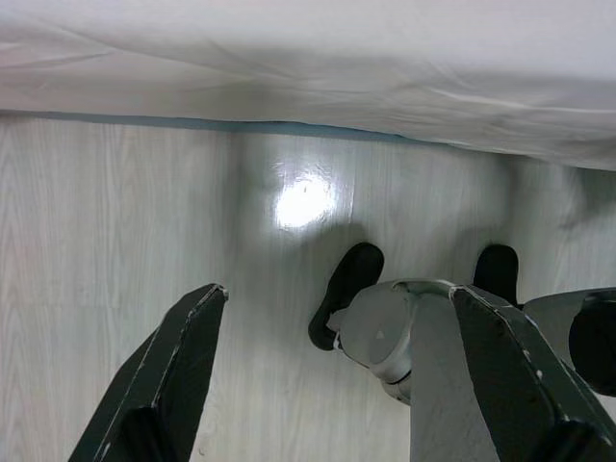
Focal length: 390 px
How far does pixel (200,303) lie from the point of view of this shot in cm?
Answer: around 9.6 centimeters
What's the extra depth of pixel (54,380) beyond pixel (149,346) in cm?
Answer: around 56.8 centimeters
How much distance lies between pixel (113,131) and pixel (423,61), point to point in cm?
Answer: around 52.4 centimeters
How much farther from the viewer is pixel (271,178) than pixel (65,70) in cm?
Answer: around 33.8 centimeters
Pixel (423,61) is how far from the camera in cm?
Answer: around 24.4 centimeters
Find the distance between pixel (113,131) and the camera. Measure in cm.
Answer: around 60.3 centimeters
